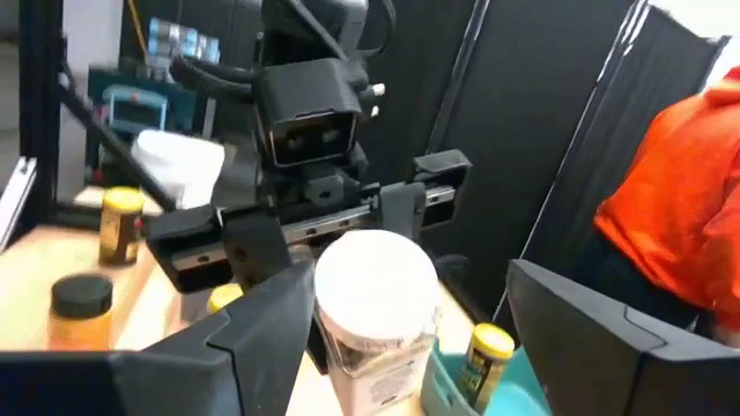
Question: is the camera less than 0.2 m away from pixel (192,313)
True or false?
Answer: false

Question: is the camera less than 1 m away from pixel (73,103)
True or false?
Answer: true

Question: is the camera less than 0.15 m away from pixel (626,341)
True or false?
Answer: true

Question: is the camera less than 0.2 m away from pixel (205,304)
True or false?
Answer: false

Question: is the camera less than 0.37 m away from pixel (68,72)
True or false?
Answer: false

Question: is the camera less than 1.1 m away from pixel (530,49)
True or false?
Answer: false

